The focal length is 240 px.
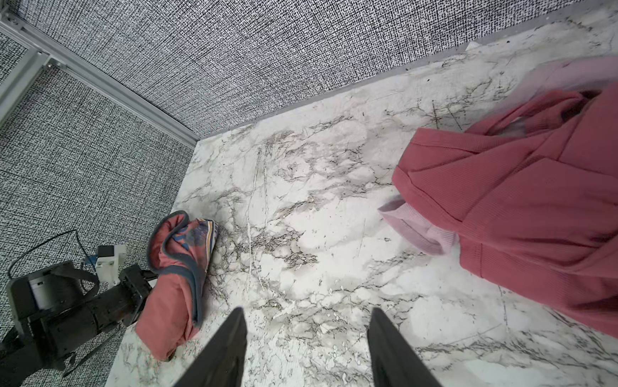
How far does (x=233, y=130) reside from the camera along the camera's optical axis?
0.680 metres

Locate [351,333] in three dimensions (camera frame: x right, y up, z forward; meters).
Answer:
(0.054, -0.167, 0.310)

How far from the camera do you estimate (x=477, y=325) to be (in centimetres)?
24.6

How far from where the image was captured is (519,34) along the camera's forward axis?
0.322 metres

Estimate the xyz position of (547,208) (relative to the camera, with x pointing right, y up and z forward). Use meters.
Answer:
(0.184, -0.010, 0.185)

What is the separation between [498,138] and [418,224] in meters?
0.118

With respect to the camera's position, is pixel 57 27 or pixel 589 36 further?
pixel 57 27

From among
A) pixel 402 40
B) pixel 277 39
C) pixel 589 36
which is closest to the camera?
pixel 589 36

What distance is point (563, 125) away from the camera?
7.61 inches

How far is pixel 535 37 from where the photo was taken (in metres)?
0.309

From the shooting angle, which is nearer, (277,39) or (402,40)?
(402,40)

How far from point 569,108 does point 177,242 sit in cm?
58.7

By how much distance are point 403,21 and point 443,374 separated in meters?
0.456

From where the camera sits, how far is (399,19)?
1.249ft

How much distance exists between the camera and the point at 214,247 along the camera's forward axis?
0.537 m

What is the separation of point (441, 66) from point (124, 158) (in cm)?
81.7

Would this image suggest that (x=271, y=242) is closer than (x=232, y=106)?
Yes

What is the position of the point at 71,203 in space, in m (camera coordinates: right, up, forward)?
(-0.595, -0.023, 0.596)

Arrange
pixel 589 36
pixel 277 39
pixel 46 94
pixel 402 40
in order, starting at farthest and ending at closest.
1. pixel 46 94
2. pixel 277 39
3. pixel 402 40
4. pixel 589 36

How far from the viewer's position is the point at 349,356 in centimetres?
30.2

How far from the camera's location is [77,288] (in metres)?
0.378

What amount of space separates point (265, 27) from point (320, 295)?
45.4cm

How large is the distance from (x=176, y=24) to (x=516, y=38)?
1.917 ft
